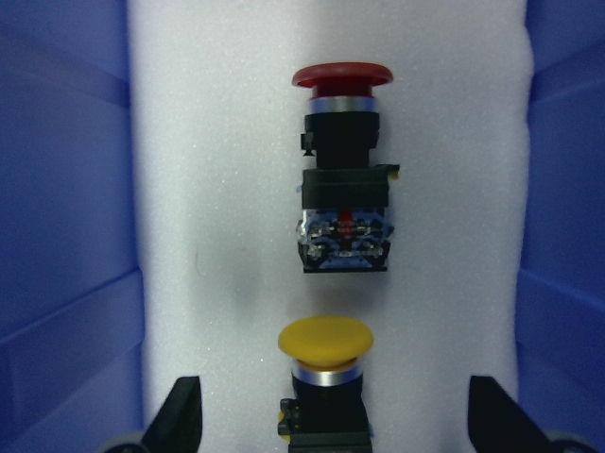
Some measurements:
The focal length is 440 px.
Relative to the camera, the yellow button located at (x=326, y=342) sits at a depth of seven inches.
